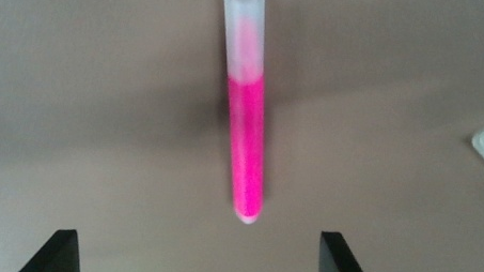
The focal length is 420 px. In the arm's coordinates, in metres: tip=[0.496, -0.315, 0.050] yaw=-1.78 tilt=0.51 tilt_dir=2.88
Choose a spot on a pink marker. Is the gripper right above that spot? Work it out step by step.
Pink marker: pixel (245, 4)
Where the gripper would land: (207, 152)
Error right in the picture ≈ 0.018 m
Error up in the picture ≈ 0.085 m
Picture right, in the arm's axes = (cos(yaw), sin(yaw)) = (cos(-1.78), sin(-1.78)) = (-0.208, -0.978)
Picture up, in the arm's axes = (-sin(yaw), cos(yaw)) = (0.978, -0.208)
Move = error right * picture right + error up * picture up = 0.018 * (-0.208, -0.978) + 0.085 * (0.978, -0.208) = (0.079, -0.035) m
New position = tip + move = (0.496, -0.315) + (0.079, -0.035) = (0.575, -0.350) m
Length of the move = sqrt(0.079^2 + (-0.035)^2) = 0.086 m
Lined up (within 0.02 m)? 0.086 >= 0.02, so no
